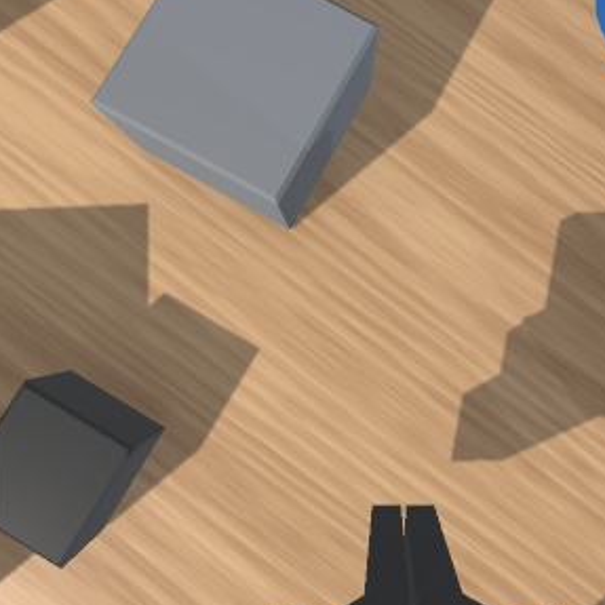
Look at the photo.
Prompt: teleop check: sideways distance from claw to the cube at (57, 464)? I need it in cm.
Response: left by 7.4

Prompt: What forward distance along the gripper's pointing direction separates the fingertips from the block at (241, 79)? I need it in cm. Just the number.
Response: 0.9

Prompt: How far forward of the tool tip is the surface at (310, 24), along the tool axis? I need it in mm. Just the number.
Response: 13

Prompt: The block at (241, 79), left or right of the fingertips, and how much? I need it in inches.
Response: left by 1.3

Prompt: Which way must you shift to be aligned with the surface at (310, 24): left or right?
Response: left

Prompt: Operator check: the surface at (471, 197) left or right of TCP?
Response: right

